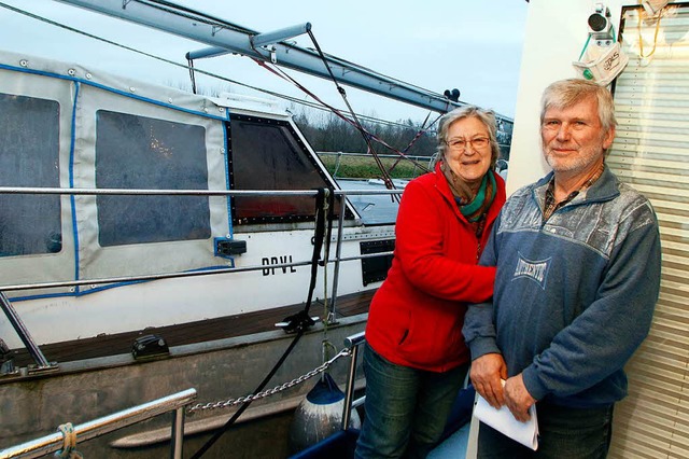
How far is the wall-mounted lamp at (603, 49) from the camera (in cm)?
175.2
